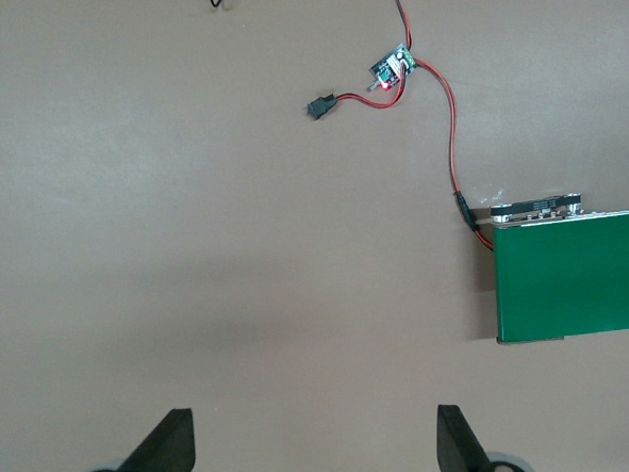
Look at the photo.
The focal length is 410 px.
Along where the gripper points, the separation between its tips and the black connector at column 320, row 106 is 15.1 in.
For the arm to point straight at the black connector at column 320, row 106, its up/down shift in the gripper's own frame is 8.9 in up.
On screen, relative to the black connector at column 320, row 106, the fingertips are lower.
